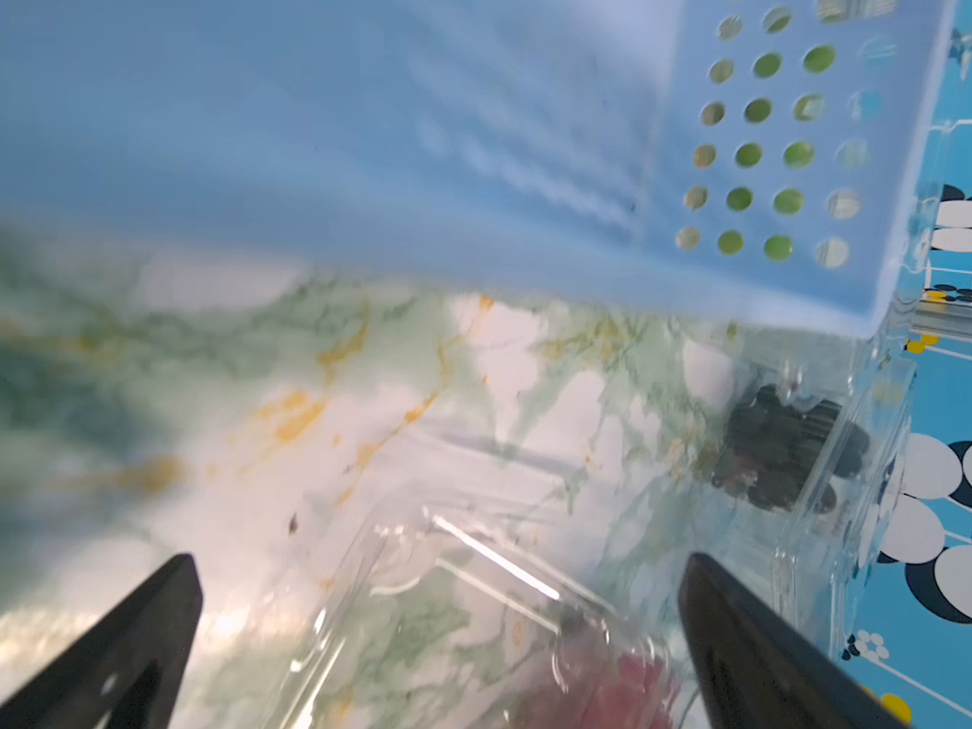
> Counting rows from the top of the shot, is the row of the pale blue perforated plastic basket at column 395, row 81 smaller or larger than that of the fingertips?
smaller
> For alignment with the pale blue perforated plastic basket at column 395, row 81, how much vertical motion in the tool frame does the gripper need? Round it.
up 8cm
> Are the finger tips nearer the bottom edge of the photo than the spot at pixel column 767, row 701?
no
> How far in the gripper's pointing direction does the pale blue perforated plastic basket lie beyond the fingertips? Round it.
7cm
